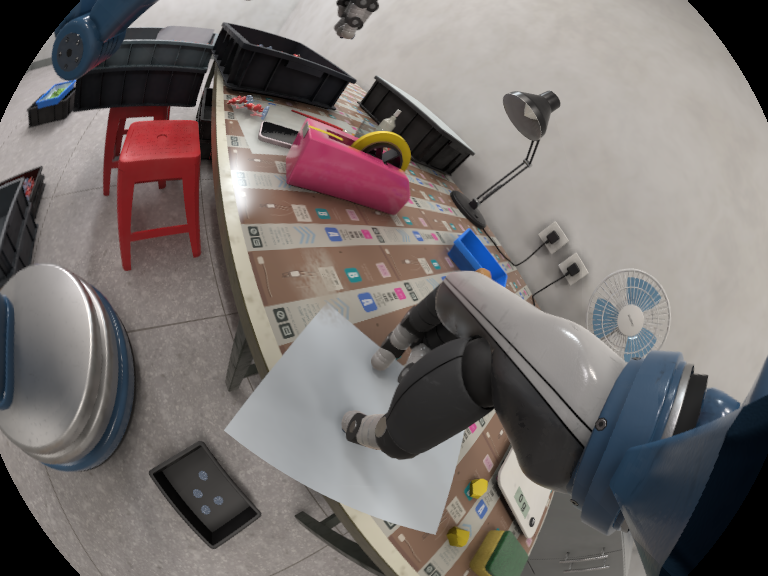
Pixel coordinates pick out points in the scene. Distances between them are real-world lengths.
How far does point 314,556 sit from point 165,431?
67.1cm

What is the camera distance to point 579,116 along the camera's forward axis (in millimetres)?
568

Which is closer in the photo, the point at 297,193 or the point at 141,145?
the point at 297,193

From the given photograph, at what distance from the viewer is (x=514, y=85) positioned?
69.7cm

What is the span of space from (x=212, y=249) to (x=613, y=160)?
5.363 feet

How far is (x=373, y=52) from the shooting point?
3.688 feet

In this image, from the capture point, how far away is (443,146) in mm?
731

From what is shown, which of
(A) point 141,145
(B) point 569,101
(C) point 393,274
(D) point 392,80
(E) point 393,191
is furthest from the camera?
(D) point 392,80

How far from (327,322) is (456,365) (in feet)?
0.584

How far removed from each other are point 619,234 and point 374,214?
0.830 m

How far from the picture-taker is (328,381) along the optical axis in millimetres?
217

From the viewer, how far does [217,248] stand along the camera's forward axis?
3.145 feet

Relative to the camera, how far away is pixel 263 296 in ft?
0.728

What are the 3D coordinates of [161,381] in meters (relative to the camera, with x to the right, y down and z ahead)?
(-0.744, 0.313, 0.569)

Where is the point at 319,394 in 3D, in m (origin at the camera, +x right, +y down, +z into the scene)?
(-0.057, 0.094, 0.205)

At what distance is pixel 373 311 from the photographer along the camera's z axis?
0.982 ft

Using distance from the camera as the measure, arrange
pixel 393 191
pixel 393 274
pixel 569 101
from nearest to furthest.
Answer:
pixel 393 274
pixel 393 191
pixel 569 101

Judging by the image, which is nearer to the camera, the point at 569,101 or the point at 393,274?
the point at 393,274

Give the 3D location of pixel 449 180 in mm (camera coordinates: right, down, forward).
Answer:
(259, -426, 914)

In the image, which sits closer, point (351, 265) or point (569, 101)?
point (351, 265)

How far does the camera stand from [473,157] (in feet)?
2.963

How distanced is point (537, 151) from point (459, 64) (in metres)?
0.594

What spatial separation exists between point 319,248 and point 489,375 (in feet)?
0.845
